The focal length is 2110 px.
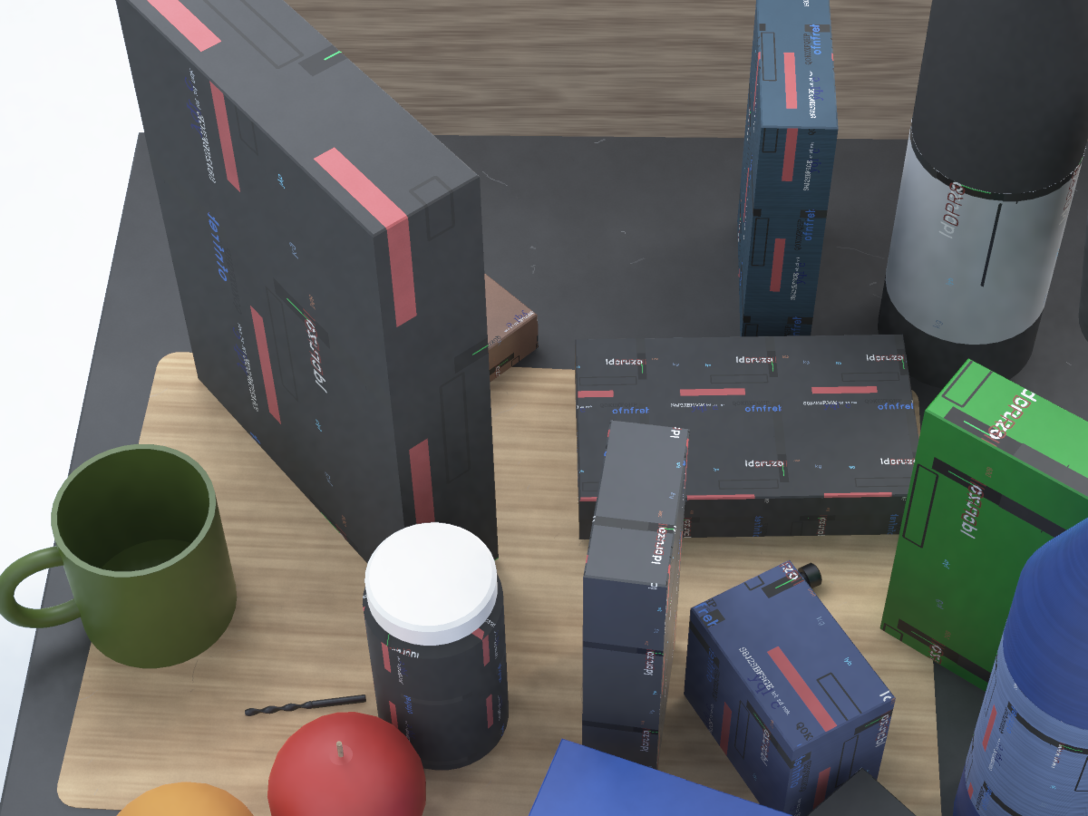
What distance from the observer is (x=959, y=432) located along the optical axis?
3.043 ft

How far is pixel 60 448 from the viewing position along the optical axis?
197.6cm

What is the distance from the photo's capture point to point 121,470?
1.056m

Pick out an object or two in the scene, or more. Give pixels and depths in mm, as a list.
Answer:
- box (784,691): 958 mm

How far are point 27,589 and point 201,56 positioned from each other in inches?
41.12

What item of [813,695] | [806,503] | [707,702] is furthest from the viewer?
[806,503]

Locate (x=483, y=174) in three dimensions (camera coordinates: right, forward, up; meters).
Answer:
(-0.036, 1.279, 0.141)

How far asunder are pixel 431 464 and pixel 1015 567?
274 mm

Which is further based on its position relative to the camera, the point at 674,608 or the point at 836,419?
the point at 836,419

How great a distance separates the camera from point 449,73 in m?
1.490

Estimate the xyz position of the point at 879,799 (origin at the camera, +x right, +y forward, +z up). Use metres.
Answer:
(0.153, 0.965, -0.179)

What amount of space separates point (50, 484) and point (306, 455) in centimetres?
92.3

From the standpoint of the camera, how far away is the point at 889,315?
1.166m

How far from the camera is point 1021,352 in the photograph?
45.68 inches

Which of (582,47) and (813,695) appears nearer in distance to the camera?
(813,695)

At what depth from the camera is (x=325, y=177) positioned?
2.895 feet

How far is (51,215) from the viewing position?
216.5cm

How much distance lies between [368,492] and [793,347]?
0.840 feet
